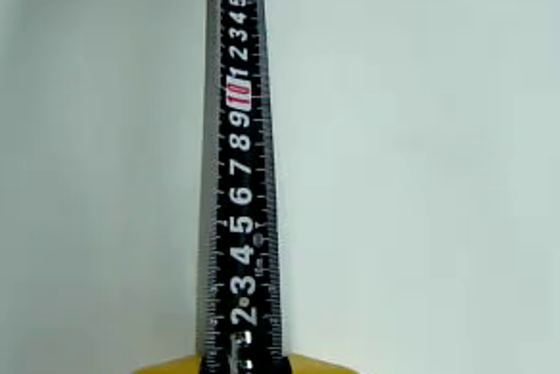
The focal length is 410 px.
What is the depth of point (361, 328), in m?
0.128
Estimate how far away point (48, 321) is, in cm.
12.6
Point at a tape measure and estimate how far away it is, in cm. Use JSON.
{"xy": [244, 338], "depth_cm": 11.7}
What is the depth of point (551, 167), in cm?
15.1
